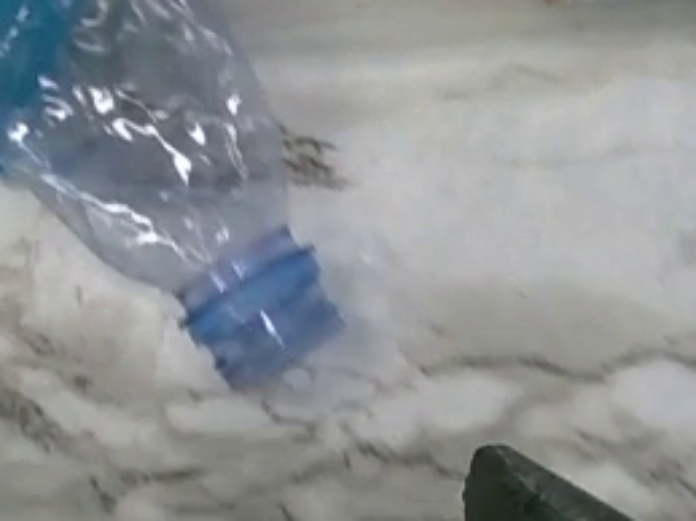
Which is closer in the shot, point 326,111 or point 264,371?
point 264,371

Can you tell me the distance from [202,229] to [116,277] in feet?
0.138

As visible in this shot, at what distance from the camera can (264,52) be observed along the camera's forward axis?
25.3 cm

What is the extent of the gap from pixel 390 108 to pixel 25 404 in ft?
0.365

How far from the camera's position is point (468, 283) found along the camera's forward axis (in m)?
0.236

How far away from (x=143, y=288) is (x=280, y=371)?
3.9 cm

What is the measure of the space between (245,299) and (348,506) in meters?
0.054

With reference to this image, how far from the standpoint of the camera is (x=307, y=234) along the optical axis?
0.800 feet

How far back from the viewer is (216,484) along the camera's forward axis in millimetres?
237

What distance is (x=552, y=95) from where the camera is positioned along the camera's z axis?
241 millimetres

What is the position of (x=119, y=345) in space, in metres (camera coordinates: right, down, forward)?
(-0.054, 0.020, 0.246)

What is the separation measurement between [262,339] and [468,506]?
0.076 meters

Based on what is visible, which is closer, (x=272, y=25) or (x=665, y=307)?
(x=665, y=307)

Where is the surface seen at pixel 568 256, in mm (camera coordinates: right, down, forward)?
(46, 0, 234)

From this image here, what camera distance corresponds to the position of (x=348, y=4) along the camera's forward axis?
9.38 inches

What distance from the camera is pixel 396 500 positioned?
0.757ft

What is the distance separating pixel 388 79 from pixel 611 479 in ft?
0.330

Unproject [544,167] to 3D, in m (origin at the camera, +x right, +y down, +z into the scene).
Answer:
(0.042, -0.020, 0.238)

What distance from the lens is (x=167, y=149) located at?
0.214 metres

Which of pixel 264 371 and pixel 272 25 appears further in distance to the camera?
pixel 272 25

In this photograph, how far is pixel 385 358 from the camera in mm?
236
